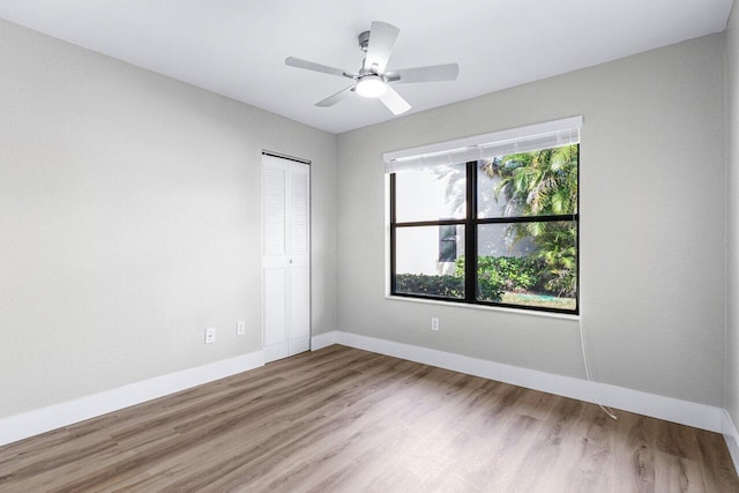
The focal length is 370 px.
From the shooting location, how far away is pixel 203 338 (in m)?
3.15

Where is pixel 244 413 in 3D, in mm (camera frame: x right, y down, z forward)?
(-884, 1181, 2604)

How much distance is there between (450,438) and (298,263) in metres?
2.39

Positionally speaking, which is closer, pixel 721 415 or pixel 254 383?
pixel 721 415

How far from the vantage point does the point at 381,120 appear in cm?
394

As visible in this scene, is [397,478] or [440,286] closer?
[397,478]

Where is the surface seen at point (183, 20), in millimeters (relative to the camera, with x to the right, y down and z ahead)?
(-1108, -1345, 2193)

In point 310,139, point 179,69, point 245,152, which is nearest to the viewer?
point 179,69

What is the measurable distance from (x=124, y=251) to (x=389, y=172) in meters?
2.50

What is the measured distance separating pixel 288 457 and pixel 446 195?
8.72 ft

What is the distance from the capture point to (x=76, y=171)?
2.46m

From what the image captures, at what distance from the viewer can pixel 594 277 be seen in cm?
275

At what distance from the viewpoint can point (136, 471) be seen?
6.36ft

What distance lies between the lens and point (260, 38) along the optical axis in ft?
7.82

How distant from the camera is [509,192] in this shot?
10.7 feet

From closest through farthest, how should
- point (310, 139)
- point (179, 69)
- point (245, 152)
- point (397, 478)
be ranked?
point (397, 478), point (179, 69), point (245, 152), point (310, 139)

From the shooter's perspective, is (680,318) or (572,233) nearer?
(680,318)

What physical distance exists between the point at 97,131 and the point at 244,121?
121 centimetres

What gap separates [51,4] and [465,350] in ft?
12.3

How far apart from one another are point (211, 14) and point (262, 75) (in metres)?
0.77

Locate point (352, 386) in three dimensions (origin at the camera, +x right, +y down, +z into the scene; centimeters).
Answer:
(-14, 117, 310)

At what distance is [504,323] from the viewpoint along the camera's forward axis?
3176mm

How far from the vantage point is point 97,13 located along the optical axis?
6.99 feet
